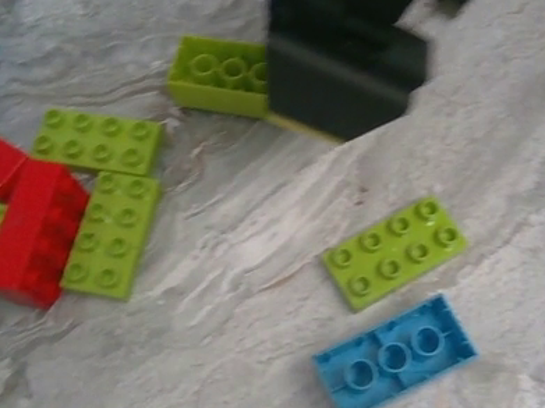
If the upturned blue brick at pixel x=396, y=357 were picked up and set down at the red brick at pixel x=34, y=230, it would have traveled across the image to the left.
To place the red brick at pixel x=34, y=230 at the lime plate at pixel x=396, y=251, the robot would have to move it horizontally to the right in the image.
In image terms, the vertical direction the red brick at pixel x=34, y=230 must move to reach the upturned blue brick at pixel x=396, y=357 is down.
